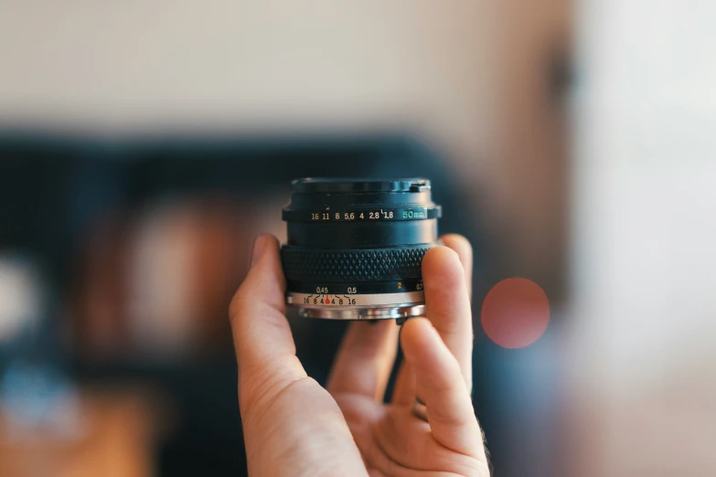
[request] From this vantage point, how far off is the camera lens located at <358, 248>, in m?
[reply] 0.369
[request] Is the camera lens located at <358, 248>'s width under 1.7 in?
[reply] no
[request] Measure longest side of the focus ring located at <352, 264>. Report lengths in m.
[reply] 0.053
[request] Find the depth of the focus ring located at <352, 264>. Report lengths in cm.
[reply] 36.6
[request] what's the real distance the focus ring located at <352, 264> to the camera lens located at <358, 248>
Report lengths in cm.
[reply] 0.7
